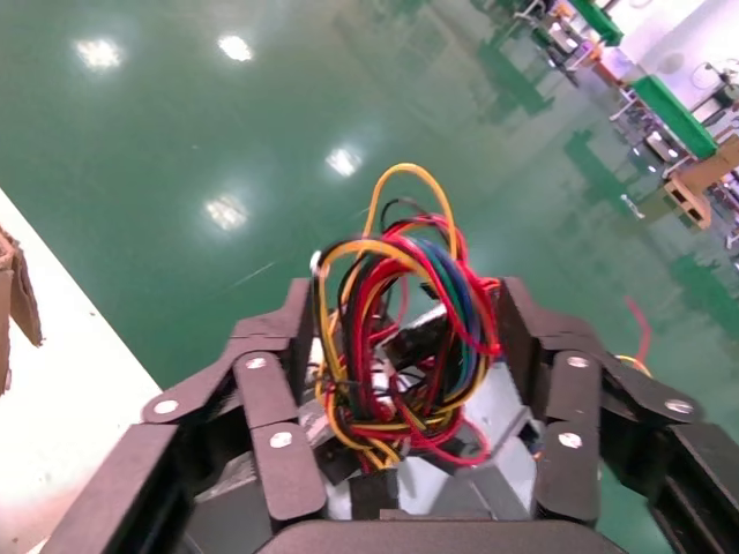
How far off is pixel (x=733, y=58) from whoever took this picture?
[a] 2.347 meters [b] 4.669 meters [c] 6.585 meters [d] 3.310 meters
[b]
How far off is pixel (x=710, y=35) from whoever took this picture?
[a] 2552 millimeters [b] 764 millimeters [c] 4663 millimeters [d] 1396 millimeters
[c]
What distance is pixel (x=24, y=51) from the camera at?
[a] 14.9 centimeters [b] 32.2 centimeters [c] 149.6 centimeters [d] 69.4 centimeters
[c]
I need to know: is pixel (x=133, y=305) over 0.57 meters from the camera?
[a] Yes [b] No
[a]
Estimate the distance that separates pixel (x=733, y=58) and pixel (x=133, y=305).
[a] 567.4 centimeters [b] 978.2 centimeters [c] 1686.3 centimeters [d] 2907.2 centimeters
[a]
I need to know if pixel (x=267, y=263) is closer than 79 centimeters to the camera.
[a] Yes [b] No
[b]
